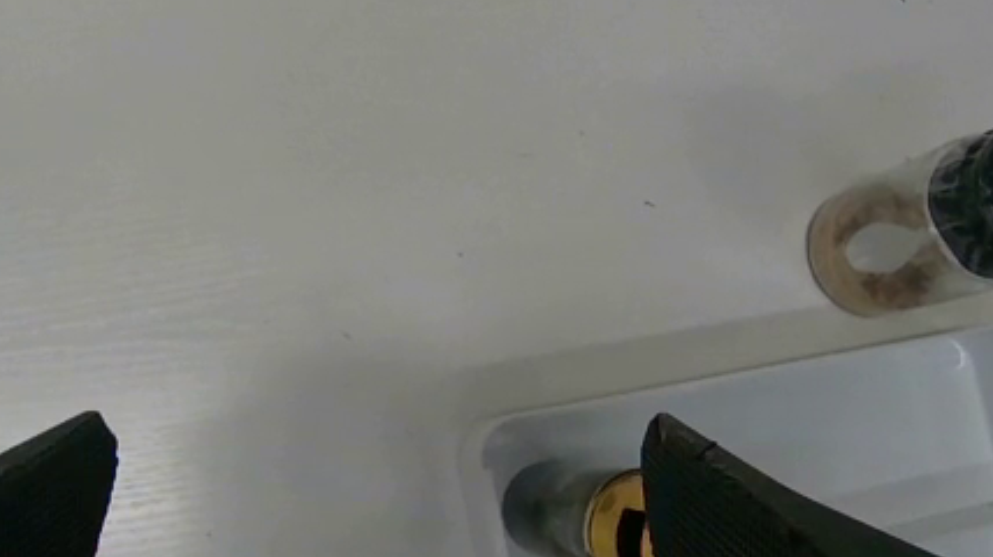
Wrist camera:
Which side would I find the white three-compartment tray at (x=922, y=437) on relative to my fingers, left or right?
Confirmed: right.

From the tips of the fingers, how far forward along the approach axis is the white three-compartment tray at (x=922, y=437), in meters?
That'd be 0.158 meters.

